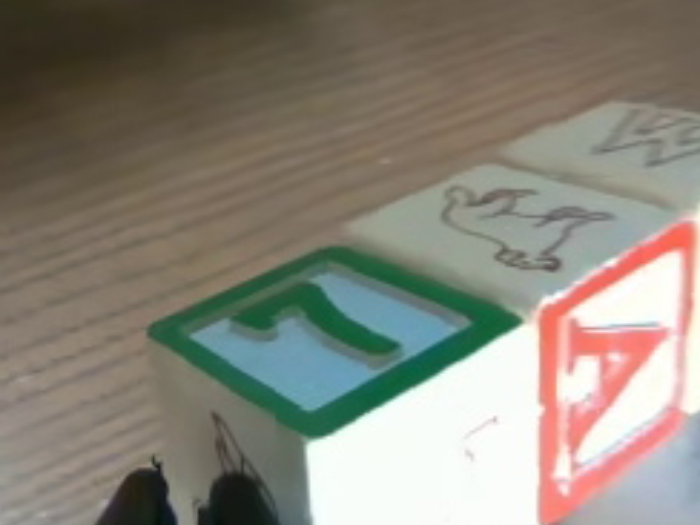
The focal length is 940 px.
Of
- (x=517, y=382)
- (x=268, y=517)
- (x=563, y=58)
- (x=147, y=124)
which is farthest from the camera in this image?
(x=563, y=58)

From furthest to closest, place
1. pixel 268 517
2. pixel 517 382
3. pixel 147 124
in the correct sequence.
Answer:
pixel 147 124 > pixel 517 382 > pixel 268 517

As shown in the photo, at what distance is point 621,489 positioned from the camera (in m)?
0.30

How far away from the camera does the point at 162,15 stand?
0.18m

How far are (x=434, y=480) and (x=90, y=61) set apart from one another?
0.363 feet

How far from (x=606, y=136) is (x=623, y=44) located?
16.6 centimetres

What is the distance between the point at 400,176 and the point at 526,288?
128 millimetres

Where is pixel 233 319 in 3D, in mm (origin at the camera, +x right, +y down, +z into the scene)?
(-13, 6, 106)

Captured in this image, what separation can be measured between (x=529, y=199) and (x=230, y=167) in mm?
85

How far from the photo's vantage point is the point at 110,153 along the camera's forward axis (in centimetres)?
17.6

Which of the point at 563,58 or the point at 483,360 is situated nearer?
the point at 483,360

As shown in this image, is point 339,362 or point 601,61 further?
point 601,61

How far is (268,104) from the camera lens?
20.2 centimetres

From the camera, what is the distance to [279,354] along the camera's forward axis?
0.10 meters

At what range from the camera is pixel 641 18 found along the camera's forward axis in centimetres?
30.1

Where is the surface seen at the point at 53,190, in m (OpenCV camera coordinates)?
(-0.056, -0.013, 0.168)

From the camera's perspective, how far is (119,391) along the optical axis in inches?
7.12

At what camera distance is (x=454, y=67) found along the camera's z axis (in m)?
0.24

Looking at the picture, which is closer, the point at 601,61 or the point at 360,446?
the point at 360,446

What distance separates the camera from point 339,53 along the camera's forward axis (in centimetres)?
21.6

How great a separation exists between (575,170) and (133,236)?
0.287ft

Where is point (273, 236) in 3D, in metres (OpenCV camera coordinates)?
(-0.017, -0.006, 0.206)

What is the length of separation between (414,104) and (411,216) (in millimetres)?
114
